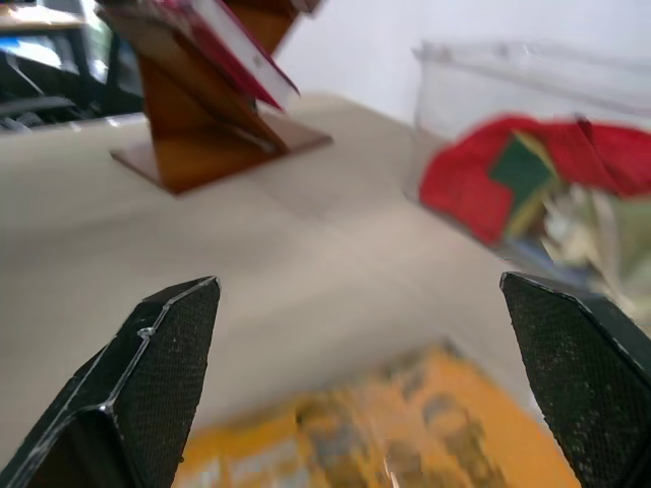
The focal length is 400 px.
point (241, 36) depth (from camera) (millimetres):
392
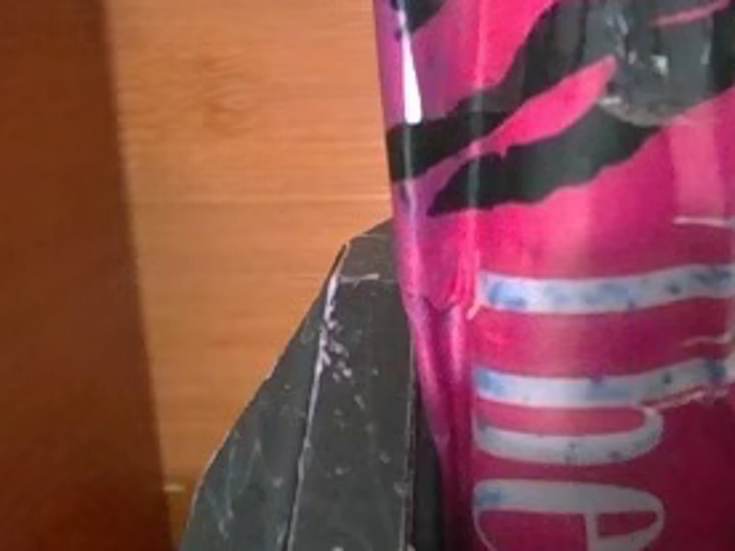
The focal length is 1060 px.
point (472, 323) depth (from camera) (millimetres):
62
